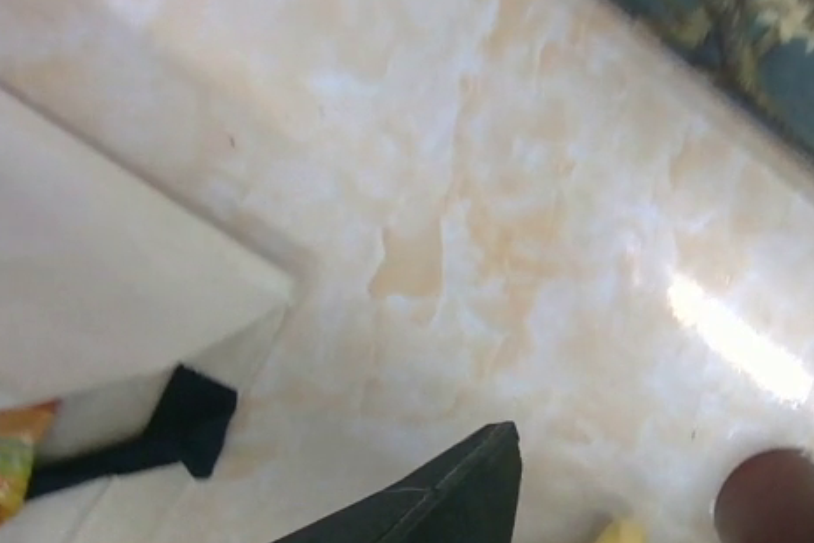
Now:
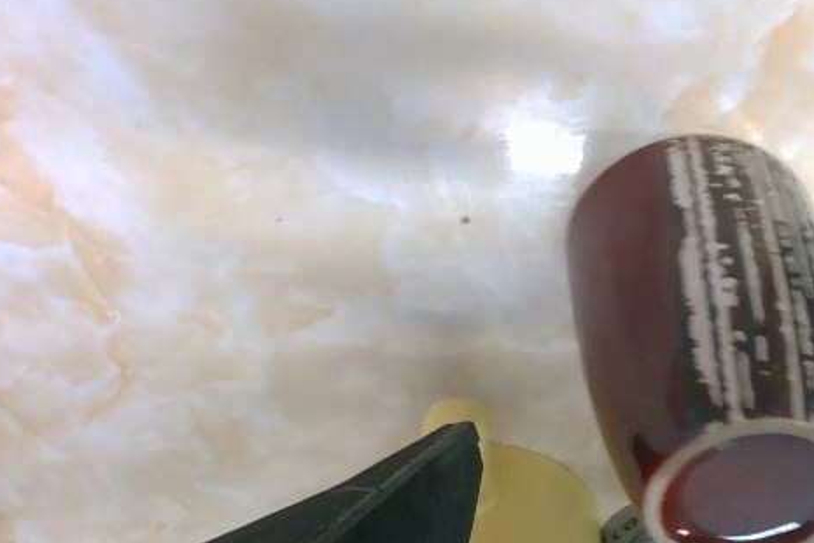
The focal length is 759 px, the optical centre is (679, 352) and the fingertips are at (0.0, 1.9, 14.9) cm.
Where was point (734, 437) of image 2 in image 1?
out of view
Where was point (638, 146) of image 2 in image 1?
[793, 446]
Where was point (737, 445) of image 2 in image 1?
out of view
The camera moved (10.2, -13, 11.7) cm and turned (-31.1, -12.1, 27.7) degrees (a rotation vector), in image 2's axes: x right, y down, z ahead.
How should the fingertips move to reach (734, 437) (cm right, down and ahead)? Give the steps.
In image 1: out of view, so can't triangulate
Depth ≈ 13.0 cm
Right of the camera = (x − centre x) × depth ÷ focal length = (734 − 679) × 13.0 ÷ 759 = 0.9 cm
Down from the camera = (y − centre y) × depth ÷ focal length = (437 − 352) × 13.0 ÷ 759 = 1.5 cm
Offset = (right, down, depth) − fingertips = (0.9, 1.5, 13.0) − (0.0, 1.9, 14.9) = (0.9, -0.4, -1.9) cm
Would the fingertips close on that exact spot? maybe
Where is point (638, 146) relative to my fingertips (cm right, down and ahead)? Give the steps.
In image 1: (793, 446)
Lens distortion: small
Corrected for the turn = (793, 446) rotated by (31.1, 12.1, -27.7) degrees = (910, -102)
Parallax in x = 910 − 638 = 272 px
Pixels from centre = 910 − 679 = 231 px
Depth = (focal length × move right − pixels from centre × move ahead) ÷ parallax = (759 × 10.2 − 231 × 11.7) ÷ 272 = (7741.8 − 2702.7) ÷ 272 = 5039.1 ÷ 272 = 18.5 cm
Right of the camera = (x − centre x) × depth ÷ focal length = (638 − 679) × 18.5 ÷ 759 = -1.0 cm
Down from the camera = (y − centre y) × depth ÷ focal length = (146 − 352) × 18.5 ÷ 759 = -5.0 cm
Offset = (right, down, depth) − fingertips = (-1.0, -5.0, 18.5) − (0.0, 1.9, 14.9) = (-1.0, -6.9, 3.6) cm
Would the fingertips close on that exact spot? no
